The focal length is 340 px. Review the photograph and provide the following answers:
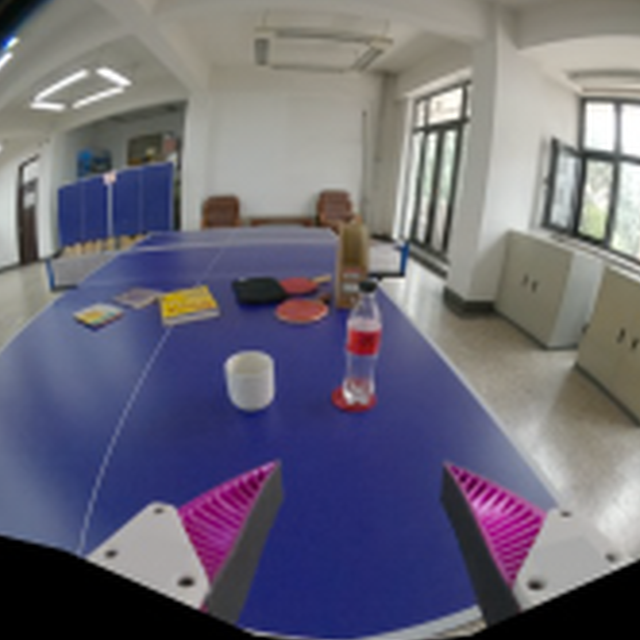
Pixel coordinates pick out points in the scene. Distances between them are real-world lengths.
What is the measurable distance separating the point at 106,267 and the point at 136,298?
0.76 m

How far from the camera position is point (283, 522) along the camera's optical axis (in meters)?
0.40

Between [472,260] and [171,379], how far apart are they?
3140 millimetres

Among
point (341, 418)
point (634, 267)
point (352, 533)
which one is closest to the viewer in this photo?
point (352, 533)

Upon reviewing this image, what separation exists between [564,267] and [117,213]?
23.732 ft

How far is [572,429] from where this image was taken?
1581mm

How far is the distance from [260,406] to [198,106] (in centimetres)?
647.9

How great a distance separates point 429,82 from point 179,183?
4942mm

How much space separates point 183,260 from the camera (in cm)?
172.2

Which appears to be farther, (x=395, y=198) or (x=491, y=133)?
(x=395, y=198)

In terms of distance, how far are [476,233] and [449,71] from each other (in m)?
2.75

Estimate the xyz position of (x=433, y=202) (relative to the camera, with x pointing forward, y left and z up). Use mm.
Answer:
(4972, -1769, 1920)

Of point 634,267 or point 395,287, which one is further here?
point 395,287

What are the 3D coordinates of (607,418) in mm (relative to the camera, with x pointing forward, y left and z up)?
(1627, -1981, -663)

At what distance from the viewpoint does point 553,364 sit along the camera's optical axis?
234.1 centimetres

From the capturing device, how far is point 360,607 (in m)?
0.28

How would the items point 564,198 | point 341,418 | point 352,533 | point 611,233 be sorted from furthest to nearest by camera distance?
point 564,198
point 611,233
point 341,418
point 352,533

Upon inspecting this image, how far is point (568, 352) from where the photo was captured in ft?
8.32

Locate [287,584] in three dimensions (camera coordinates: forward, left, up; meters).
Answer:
(0.308, 0.051, -0.311)

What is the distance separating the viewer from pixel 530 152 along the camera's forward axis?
2649 mm

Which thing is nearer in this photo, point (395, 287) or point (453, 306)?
point (453, 306)

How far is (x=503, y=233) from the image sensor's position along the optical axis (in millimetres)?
2998

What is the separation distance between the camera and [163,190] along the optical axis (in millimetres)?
5639
